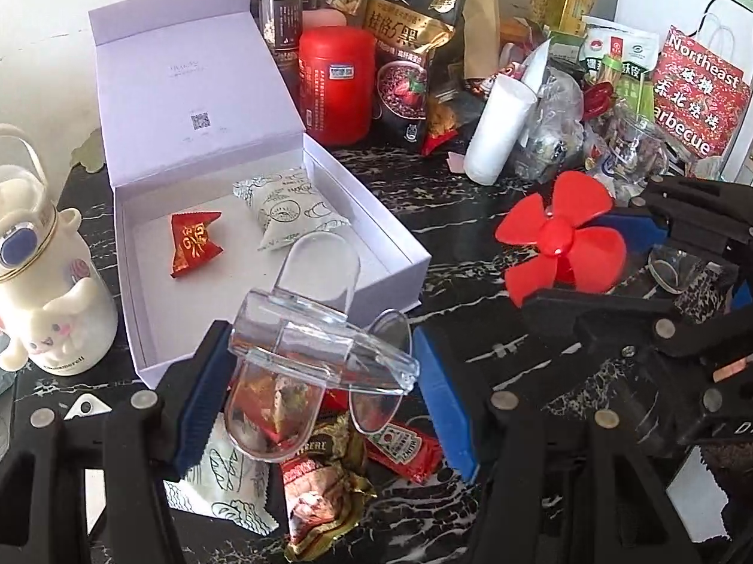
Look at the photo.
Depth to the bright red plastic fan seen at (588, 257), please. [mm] 98mm.
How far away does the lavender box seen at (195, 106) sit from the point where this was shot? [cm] 38.2cm.
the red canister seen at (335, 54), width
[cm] 9.4cm.
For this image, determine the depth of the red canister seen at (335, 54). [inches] 16.2in.
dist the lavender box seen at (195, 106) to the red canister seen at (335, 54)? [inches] 7.0in.
